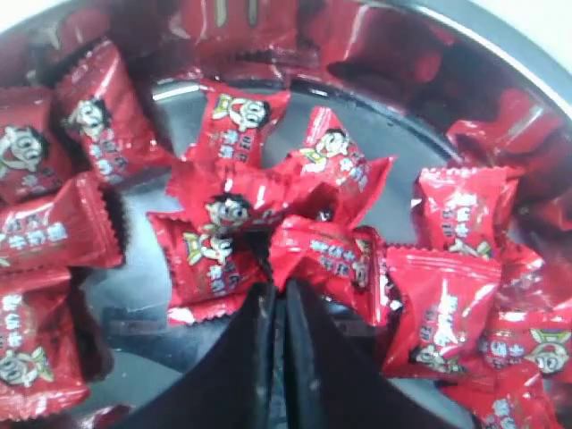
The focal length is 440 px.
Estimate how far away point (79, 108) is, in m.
0.118
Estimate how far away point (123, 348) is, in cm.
13.5
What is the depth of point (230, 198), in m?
0.113
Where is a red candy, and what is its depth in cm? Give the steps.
Pixel: (34, 161)
Edge pixels: (36, 87), (36, 195)
Span in the image = 195 - 87 = 108 px
True span ~ 3.0 cm
Depth = focal length * true span / span in the image = 440 * 3.0 / 108 = 12.2 cm
